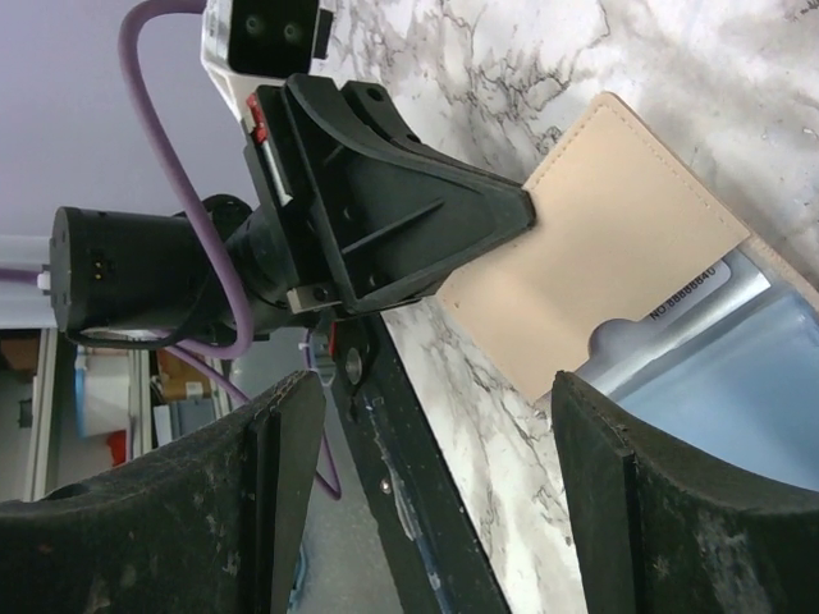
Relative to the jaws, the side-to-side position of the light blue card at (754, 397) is 10 cm right.
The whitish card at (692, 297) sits 8 cm from the gripper's fingertips.
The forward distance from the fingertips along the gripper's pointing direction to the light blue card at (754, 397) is 1 cm.
